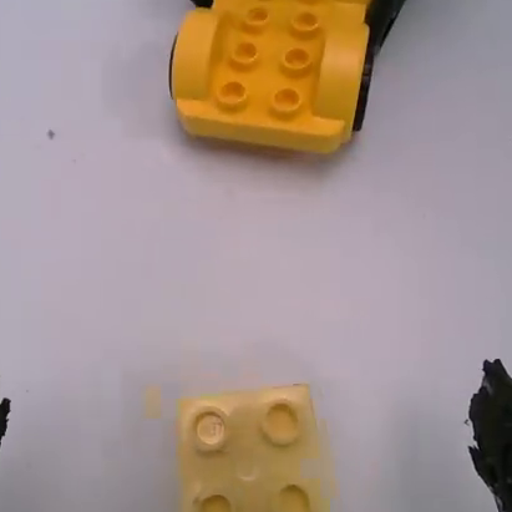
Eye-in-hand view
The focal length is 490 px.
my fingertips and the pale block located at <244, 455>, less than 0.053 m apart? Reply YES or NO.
YES
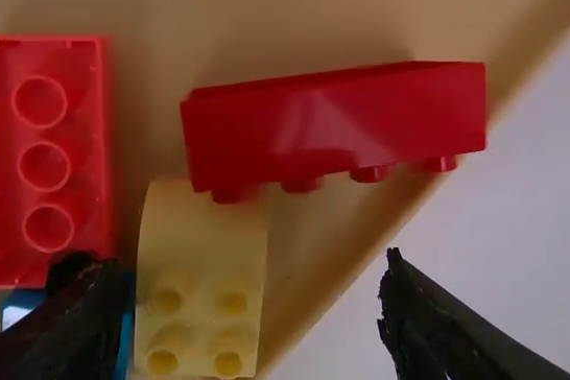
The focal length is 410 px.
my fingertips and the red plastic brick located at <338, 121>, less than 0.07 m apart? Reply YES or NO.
YES
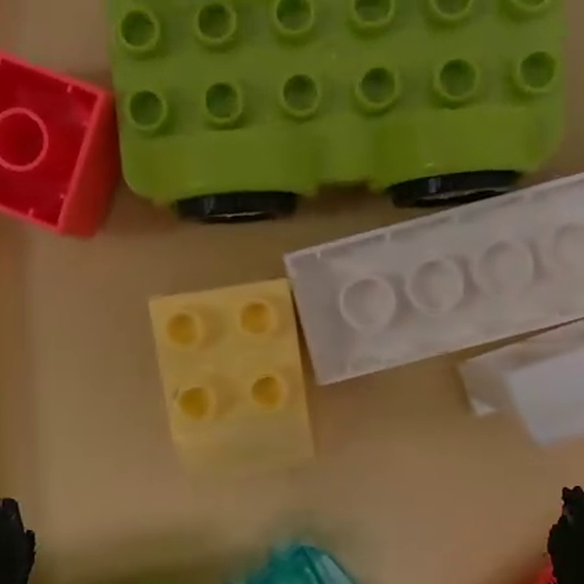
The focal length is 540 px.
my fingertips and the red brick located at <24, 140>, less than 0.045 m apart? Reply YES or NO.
NO
